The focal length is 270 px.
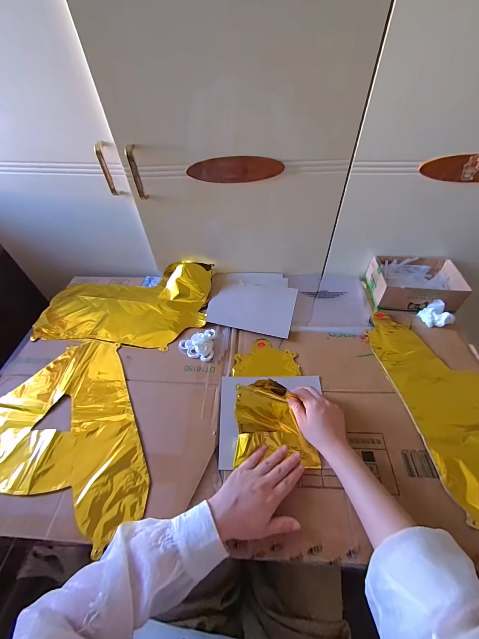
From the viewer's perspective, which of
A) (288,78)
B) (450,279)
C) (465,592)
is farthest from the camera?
(450,279)

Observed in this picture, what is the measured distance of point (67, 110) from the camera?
1.063 metres

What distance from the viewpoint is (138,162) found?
0.538 m

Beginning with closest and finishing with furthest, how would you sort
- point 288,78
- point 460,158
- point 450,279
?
point 460,158 < point 288,78 < point 450,279

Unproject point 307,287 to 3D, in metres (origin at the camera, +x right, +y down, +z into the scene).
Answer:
(0.194, -0.092, 0.760)

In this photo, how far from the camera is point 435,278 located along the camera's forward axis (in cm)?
66.3

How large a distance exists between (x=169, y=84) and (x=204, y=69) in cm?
8.3

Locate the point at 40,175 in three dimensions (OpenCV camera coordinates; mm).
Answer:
(-694, -502, 928)

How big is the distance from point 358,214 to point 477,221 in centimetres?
27.5

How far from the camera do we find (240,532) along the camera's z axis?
34.8 cm

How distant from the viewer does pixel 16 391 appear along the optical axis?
53.0 centimetres

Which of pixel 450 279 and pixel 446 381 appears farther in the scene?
pixel 450 279

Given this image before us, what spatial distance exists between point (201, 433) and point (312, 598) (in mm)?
323

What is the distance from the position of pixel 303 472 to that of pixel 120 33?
754 mm

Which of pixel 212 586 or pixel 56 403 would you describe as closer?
pixel 212 586

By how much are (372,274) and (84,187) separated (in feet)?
3.698

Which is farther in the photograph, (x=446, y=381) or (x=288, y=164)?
(x=288, y=164)

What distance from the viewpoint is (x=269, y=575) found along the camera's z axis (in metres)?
0.480

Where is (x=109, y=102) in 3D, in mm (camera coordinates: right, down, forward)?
(-232, -387, 475)

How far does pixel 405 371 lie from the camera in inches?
21.02

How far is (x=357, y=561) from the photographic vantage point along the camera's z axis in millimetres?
360

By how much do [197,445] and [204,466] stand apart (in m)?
0.035

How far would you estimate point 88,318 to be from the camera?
655 millimetres
